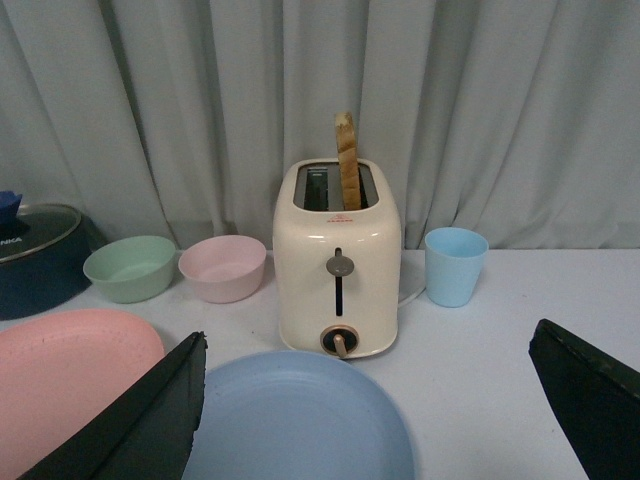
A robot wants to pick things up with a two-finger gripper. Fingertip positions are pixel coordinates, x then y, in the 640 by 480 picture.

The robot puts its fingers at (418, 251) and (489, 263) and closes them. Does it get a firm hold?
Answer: Yes

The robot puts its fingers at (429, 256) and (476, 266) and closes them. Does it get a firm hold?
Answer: No

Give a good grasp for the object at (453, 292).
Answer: [[416, 254], [490, 268]]

